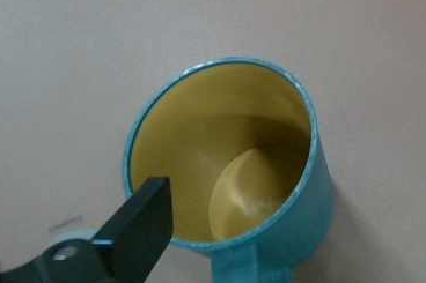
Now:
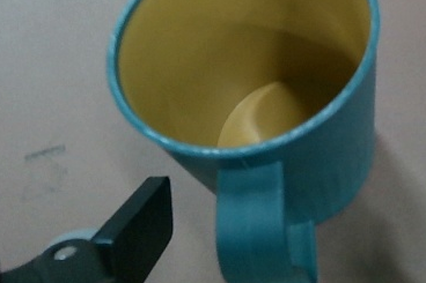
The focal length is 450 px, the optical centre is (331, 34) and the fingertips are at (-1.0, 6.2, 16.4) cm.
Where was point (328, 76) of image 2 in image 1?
[292, 140]
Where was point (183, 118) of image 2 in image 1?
[180, 200]
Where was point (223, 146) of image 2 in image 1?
[213, 227]
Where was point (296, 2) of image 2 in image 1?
[261, 99]
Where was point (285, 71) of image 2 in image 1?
[257, 139]
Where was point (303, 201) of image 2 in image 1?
[277, 257]
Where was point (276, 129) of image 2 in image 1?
[254, 193]
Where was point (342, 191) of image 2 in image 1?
[308, 243]
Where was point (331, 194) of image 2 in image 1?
[299, 248]
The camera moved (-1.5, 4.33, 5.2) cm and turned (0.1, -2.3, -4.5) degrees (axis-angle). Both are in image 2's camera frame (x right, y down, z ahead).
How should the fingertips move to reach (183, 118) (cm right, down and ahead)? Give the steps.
Match in image 1: (180, 200)
Lens distortion: small
Without the rotation = (180, 200) rotated by (-0.1, 2.3, 4.5) degrees = (187, 187)
Shift in y = 187 - 118 = 69 px
Pixels from centre = 187 - 34 = 153 px
Depth = (focal length * move down - pixels from centre * move ahead) / shift = (450 * 4.33 - 153 * 5.2) / 69 = (1948.5 - 795.6) / 69 = 1152.9 / 69 = 16.7 cm
Right of the camera = (x - centre x) * depth / focal length = (183 - 331) * 16.7 / 450 = -5.5 cm
Down from the camera = (y - centre y) * depth / focal length = (118 - 34) * 16.7 / 450 = 3.1 cm
From the fingertips = (right, down, depth) - fingertips = (-5.5, 3.1, 16.7) - (-1.0, 6.2, 16.4) = (-4.5, -3.1, 0.3) cm
Would closing now pinch that exact spot? no
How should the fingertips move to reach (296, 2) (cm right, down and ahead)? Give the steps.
Match in image 1: (261, 99)
Lens distortion: small
Without the rotation = (261, 99) rotated by (-0.1, 2.3, 4.5) degrees = (274, 94)
Shift in y = 94 - 2 = 92 px
Pixels from centre = 94 - 34 = 60 px
Depth = (focal length * move down - pixels from centre * move ahead) / shift = (450 * 4.33 - 60 * 5.2) / 92 = (1948.5 - 312) / 92 = 1636.5 / 92 = 17.8 cm
Right of the camera = (x - centre x) * depth / focal length = (296 - 331) * 17.8 / 450 = -1.4 cm
Down from the camera = (y - centre y) * depth / focal length = (2 - 34) * 17.8 / 450 = -1.3 cm
From the fingertips = (right, down, depth) - fingertips = (-1.4, -1.3, 17.8) - (-1.0, 6.2, 16.4) = (-0.4, -7.5, 1.4) cm
Would closing now pinch that exact spot? no
